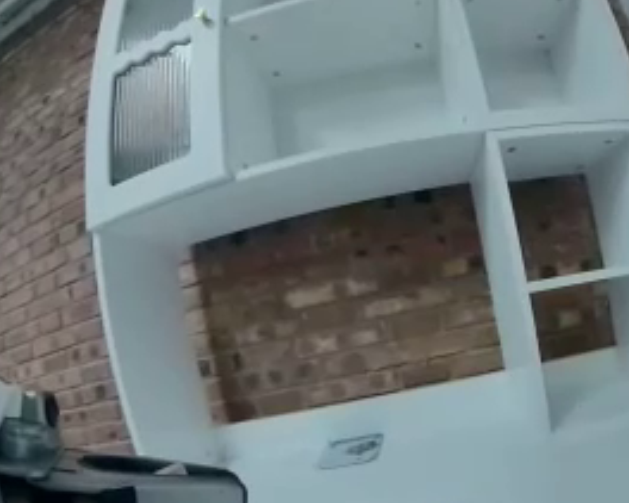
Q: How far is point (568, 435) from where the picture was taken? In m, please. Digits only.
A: 0.398
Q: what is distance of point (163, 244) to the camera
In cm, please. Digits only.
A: 84.9
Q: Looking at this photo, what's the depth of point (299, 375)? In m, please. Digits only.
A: 0.848
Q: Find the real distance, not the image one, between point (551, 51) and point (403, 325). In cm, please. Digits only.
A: 73.8
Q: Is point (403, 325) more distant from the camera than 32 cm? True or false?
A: true
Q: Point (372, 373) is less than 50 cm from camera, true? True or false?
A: false
